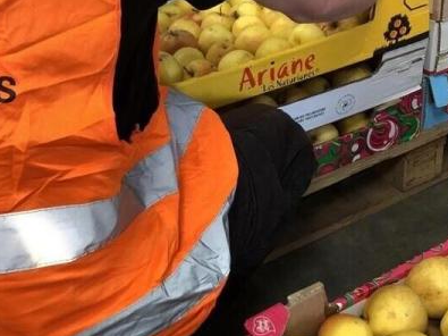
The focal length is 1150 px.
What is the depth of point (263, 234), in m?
1.51
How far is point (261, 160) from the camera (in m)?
1.53
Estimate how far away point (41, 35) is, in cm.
116.6
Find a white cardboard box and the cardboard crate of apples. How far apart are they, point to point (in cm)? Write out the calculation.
White cardboard box: pixel (366, 90), depth ≈ 186.1 cm
Cardboard crate of apples: pixel (276, 42), depth ≈ 184.2 cm
Difference in the image plane ≈ 16.6 cm
Depth difference = 186.1 - 184.2 = 1.9 cm
Total distance = √(difference in the image plane² + depth difference²) = √(16.6² + 1.9²) = 16.7 cm
